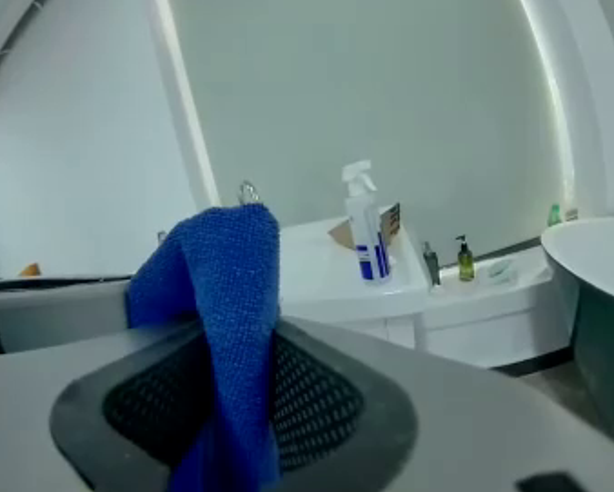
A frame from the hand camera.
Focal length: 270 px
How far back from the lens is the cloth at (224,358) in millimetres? 92 millimetres
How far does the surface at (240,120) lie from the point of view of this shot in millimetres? 1090 millimetres
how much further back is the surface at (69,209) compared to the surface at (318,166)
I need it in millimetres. 223 millimetres
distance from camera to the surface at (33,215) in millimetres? 1473 millimetres
